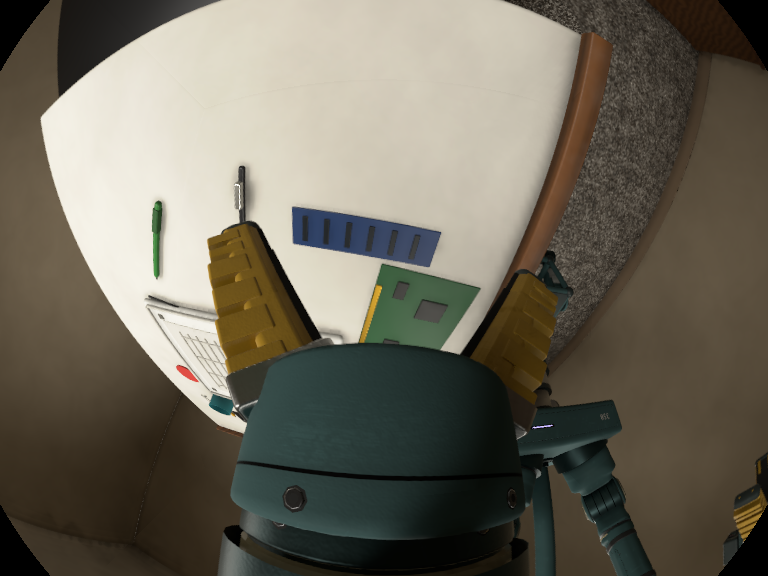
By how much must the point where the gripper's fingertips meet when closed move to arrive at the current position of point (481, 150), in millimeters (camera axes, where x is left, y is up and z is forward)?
(-109, 149, 143)

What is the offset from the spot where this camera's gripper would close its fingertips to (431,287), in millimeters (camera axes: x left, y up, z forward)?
(-70, -7, 282)

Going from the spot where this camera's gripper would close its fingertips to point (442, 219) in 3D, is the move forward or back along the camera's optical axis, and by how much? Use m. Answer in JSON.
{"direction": "forward", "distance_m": 0.208}

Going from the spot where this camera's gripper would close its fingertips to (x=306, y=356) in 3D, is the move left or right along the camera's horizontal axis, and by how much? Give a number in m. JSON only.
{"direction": "left", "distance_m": 0.017}

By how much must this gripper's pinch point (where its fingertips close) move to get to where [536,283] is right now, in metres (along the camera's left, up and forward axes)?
(-0.064, -0.006, -0.015)

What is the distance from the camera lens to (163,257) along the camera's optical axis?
1.301 ft

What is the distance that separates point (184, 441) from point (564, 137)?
3.709m

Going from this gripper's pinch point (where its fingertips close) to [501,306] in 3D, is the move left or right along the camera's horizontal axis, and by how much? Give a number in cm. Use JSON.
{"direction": "right", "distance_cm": 4.1}

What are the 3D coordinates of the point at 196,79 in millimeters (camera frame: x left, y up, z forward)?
(235, 262, 199)

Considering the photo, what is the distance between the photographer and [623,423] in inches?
36.74

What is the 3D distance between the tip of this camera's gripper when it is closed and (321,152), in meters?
0.231

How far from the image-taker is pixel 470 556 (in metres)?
0.024

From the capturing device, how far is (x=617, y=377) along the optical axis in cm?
109.0

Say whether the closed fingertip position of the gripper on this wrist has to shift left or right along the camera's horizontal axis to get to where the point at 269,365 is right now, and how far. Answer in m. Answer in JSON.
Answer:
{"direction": "left", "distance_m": 0.028}

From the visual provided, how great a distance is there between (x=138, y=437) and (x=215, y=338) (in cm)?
289.2

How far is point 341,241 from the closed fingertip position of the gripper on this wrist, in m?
0.251

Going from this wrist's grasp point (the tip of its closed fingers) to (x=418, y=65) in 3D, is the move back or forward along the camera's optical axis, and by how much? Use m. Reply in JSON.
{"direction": "forward", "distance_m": 0.086}

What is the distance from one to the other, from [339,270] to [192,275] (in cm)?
30.7

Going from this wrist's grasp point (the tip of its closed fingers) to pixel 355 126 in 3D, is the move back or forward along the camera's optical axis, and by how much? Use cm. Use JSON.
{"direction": "forward", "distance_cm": 13.7}

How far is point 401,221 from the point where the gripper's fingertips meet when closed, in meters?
0.229
